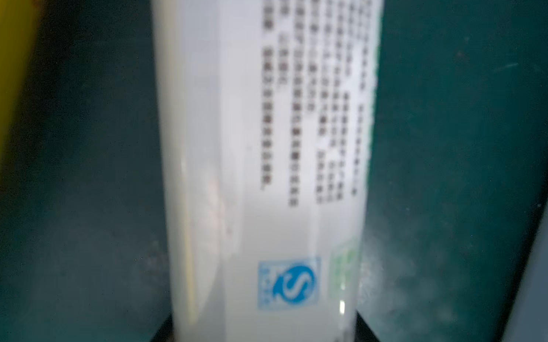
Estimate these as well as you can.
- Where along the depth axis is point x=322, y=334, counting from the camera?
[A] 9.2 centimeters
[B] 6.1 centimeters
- B
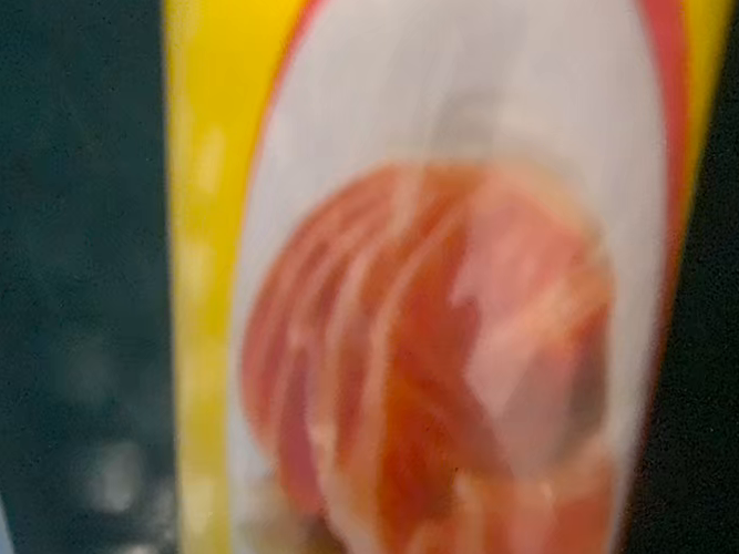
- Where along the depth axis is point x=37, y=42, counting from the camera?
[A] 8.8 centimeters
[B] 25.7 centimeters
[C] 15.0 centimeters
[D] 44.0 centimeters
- A
